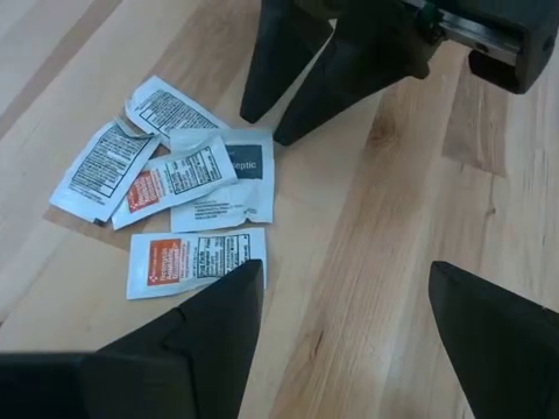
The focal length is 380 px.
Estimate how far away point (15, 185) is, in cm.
18.2
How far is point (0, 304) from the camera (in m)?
0.160
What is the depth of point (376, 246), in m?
0.192
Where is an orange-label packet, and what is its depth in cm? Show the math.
Location: (179, 176)
Edge pixels: (125, 198), (229, 158)
Size in pixels = √((229 − 125)² + (198 − 158)²) = 111 px
Actual size ≈ 5.4 cm
Distance from the camera = focal length × actual size / size in pixels = 380 × 5.4 / 111 = 18.5 cm
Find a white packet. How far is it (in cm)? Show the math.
Location: (99, 176)
Edge pixels: (74, 215), (127, 135)
Size in pixels = √((127 − 74)² + (215 − 135)²) = 96 px
Actual size ≈ 4.7 cm
Distance from the camera = focal length × actual size / size in pixels = 380 × 4.7 / 96 = 18.6 cm
